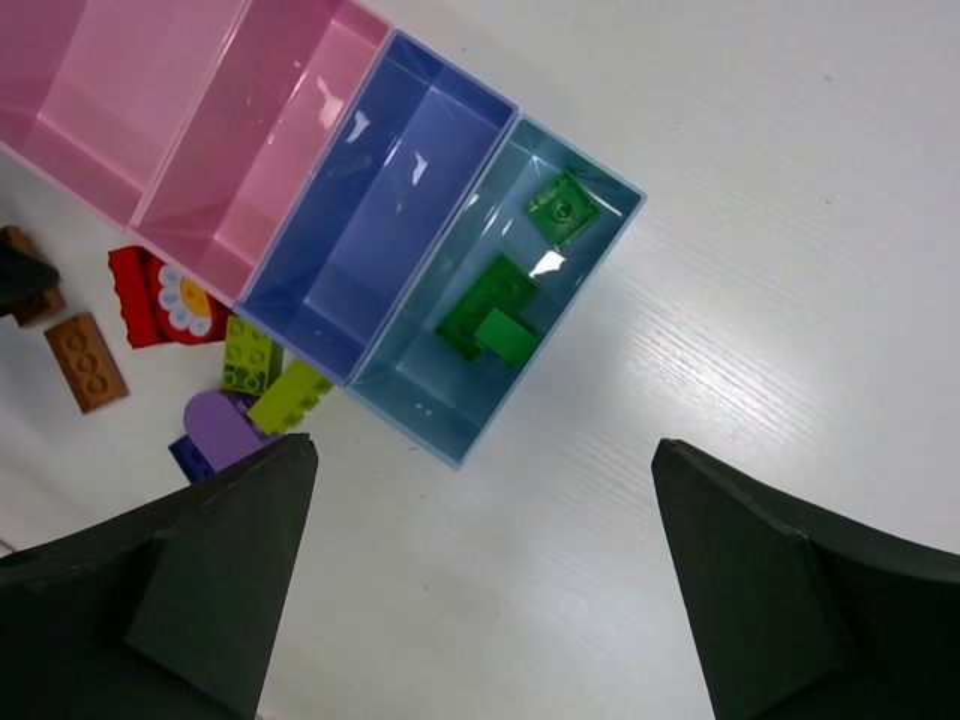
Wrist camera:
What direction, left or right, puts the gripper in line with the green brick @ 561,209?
Right
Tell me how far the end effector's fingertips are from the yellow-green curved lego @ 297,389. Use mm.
Around 242 millimetres
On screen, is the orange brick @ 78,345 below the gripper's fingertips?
Nope
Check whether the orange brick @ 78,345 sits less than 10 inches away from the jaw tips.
Nope
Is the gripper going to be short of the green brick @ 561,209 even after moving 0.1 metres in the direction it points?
Yep
